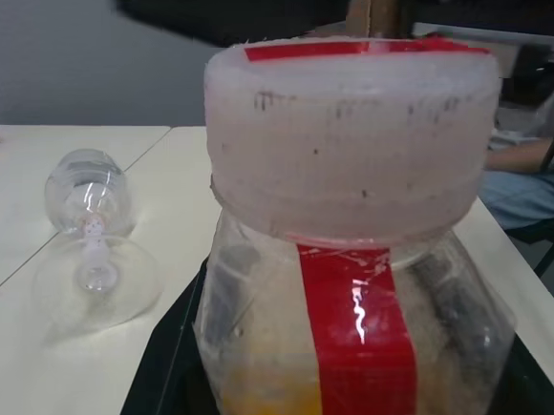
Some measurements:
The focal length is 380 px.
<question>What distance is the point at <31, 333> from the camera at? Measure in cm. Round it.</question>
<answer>24 cm from the camera.</answer>
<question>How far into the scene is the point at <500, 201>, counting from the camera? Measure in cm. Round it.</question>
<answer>Looks like 95 cm.</answer>
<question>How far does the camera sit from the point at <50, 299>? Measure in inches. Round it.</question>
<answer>About 11 in.</answer>
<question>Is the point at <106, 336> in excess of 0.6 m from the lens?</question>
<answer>No</answer>
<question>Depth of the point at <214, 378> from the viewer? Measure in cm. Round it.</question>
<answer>I'd say 6 cm.</answer>
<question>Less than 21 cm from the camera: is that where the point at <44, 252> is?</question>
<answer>No</answer>
